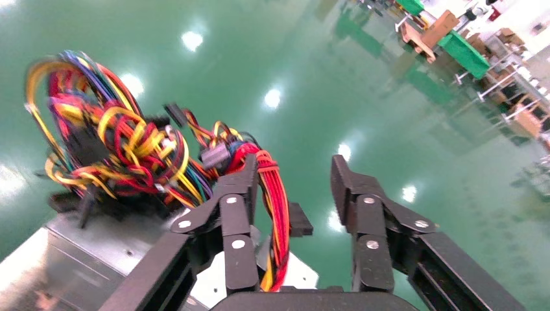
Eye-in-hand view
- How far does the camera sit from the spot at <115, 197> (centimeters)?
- 20 cm
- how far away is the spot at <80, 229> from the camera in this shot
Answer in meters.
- 0.19 m
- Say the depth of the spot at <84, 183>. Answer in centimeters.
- 18 cm
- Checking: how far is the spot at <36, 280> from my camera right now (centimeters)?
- 23 cm
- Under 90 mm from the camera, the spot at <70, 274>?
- No
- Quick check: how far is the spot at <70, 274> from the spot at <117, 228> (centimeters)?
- 6 cm
